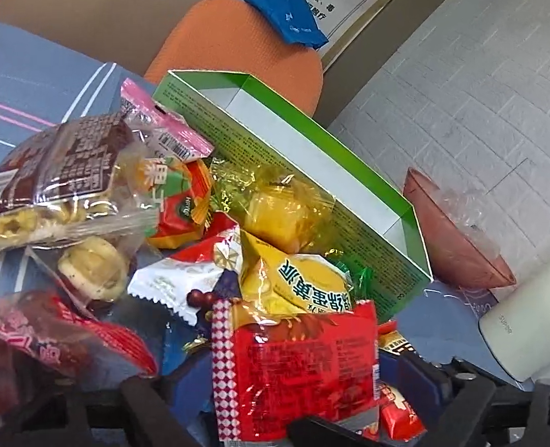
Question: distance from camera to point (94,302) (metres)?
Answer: 0.150

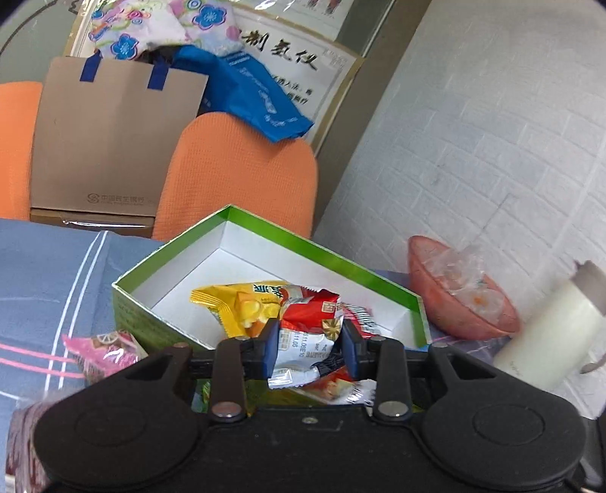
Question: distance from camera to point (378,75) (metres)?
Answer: 0.812

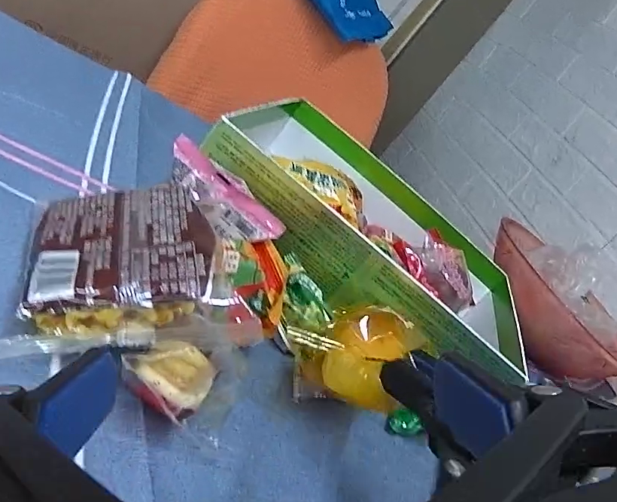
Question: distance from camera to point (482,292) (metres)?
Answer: 0.543

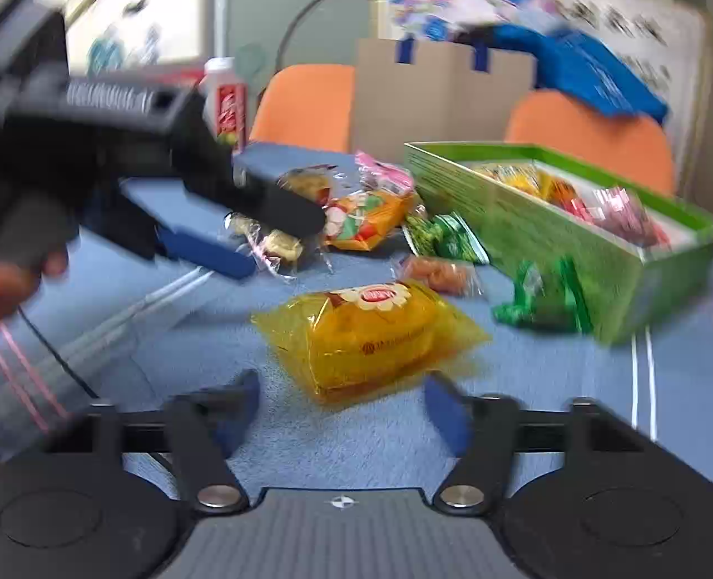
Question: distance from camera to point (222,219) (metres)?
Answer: 0.384

